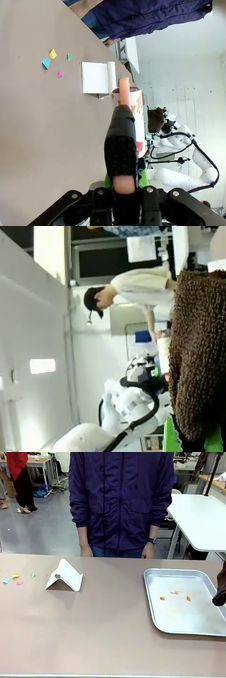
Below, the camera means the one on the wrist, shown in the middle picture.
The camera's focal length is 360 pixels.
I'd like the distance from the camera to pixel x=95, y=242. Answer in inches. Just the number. 230.6
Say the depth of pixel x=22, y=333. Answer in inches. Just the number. 167.8
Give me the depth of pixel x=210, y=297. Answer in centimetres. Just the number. 10.7
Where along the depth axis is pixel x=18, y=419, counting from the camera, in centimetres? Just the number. 379.5
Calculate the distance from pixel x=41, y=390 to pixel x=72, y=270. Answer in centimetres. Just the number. 217.8
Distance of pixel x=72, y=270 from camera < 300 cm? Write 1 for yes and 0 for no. 0
